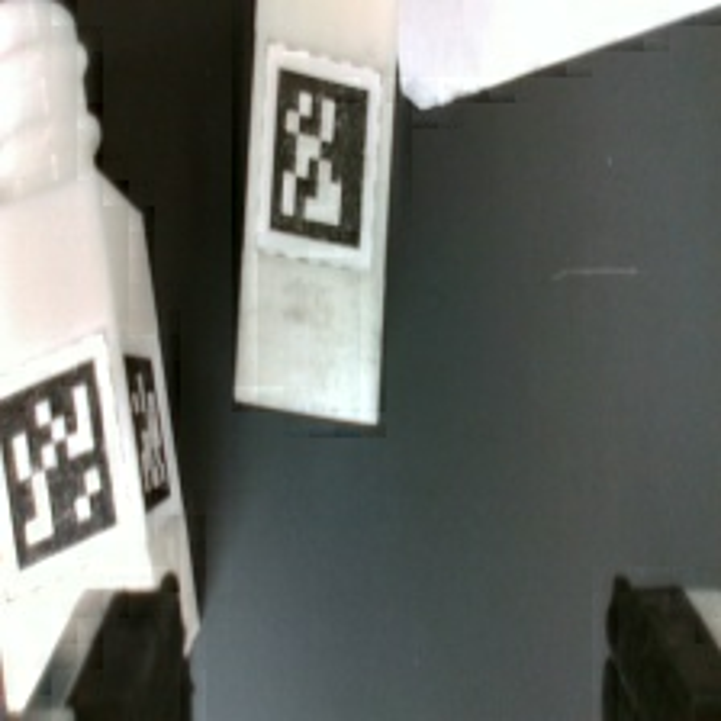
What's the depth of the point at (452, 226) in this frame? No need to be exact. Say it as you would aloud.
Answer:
one hundred forty-four millimetres
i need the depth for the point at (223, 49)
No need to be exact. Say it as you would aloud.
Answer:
one hundred thirty-eight millimetres
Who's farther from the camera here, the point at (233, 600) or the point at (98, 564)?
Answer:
the point at (233, 600)
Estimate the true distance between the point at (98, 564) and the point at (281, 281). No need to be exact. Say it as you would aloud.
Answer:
forty-eight millimetres
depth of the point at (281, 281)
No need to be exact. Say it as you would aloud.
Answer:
one hundred seven millimetres
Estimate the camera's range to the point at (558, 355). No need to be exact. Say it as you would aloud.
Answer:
one hundred forty-six millimetres
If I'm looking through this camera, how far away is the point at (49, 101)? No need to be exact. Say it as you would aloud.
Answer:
one hundred six millimetres
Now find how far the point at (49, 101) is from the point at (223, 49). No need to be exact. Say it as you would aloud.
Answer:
forty-five millimetres
